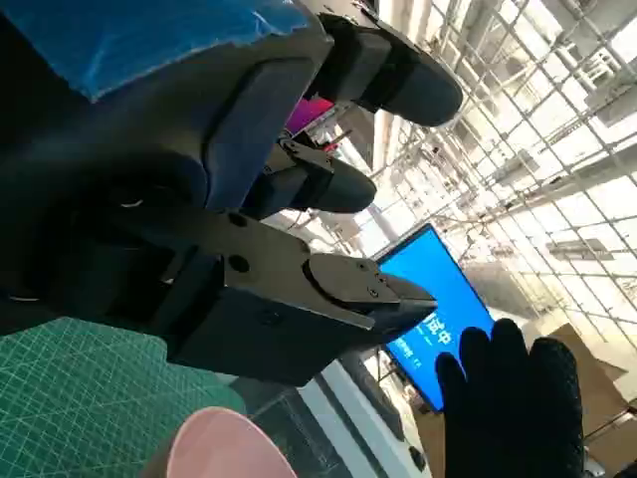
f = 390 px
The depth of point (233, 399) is 53.4 centimeters.
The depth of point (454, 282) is 115.9 centimeters.
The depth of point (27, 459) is 25.9 centimeters.
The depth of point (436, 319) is 115.8 centimeters.
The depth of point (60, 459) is 27.7 centimeters.
